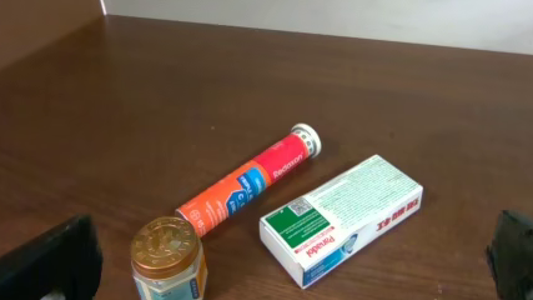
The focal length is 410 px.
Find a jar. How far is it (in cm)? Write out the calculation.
Location: (169, 265)
Edge pixels: (134, 272), (203, 257)
Size in the image = √((203 - 134)² + (272 - 257)²) = 71 px
True size ≈ 4.0 cm
Distance from the camera = focal length × true size / size in the image = 410 × 4.0 / 71 = 23.1 cm
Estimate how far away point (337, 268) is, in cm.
28.2
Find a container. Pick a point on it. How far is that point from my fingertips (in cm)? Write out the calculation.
Where the fingertips would meet: at (295, 234), depth ≈ 9.5 cm
Container: at (316, 231), depth ≈ 27.5 cm
Ahead = object depth - fingertip depth = 27.5 - 9.5 = 18.0 cm
Right of the fingertips ≈ 1.2 cm
Down from the fingertips ≈ 6.2 cm
Total distance = √(ahead² + right² + down²) = √(18.0² + 1.2² + 6.2²) = 19.1 cm
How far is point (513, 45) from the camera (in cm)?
57.5
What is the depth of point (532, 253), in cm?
7.9
